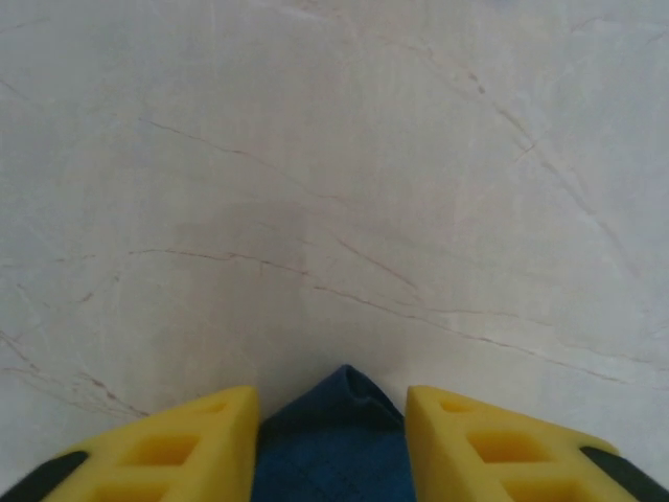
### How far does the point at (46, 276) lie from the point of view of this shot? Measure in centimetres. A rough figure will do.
9 cm

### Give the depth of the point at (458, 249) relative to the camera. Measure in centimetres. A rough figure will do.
10 cm

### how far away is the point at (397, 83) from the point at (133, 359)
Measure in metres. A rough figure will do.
0.09 m

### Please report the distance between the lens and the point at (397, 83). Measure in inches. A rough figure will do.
4 in

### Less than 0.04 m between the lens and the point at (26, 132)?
Nope

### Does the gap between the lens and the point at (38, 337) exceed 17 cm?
Nope

